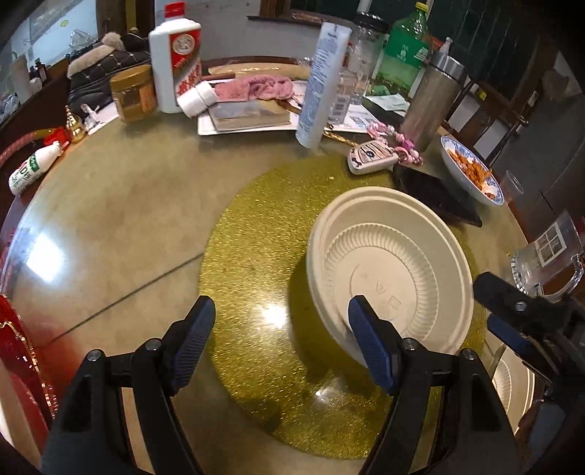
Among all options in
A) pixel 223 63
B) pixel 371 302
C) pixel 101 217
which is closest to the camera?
pixel 371 302

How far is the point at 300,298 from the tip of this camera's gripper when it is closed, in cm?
4.9

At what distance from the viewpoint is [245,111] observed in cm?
27.5

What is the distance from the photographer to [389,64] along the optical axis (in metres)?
0.38

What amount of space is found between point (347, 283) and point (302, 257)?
0.146 feet

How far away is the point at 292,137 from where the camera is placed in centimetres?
30.1

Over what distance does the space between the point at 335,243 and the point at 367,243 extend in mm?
38

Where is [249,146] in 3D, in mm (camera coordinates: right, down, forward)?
(-44, -128, 290)

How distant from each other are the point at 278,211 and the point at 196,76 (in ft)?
0.83

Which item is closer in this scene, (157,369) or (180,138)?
(157,369)

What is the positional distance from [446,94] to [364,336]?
37.8cm

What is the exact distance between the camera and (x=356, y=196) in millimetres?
167

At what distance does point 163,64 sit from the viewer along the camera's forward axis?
210 mm

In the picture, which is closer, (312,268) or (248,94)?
(312,268)

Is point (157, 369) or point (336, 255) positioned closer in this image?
point (157, 369)

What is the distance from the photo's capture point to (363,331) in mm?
91

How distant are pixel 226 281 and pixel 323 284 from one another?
0.08 meters

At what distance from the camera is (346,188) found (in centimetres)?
24.3

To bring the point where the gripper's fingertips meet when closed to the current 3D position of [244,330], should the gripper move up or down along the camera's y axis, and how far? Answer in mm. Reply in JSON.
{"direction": "down", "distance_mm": 33}

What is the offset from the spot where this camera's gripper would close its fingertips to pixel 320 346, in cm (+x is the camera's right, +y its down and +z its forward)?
(3.0, 4.7, 2.7)

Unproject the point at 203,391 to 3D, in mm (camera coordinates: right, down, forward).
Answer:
(-63, 124, 145)

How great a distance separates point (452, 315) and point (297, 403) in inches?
5.47

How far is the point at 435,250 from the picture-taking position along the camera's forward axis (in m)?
0.17

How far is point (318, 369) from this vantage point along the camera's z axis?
14.7cm

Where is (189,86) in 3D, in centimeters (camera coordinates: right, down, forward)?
(-13.7, -22.7, 25.8)

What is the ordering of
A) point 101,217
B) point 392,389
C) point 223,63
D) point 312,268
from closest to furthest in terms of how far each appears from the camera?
point 392,389, point 312,268, point 101,217, point 223,63

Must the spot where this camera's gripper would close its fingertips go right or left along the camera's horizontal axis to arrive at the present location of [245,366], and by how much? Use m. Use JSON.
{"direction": "left", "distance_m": 0.026}
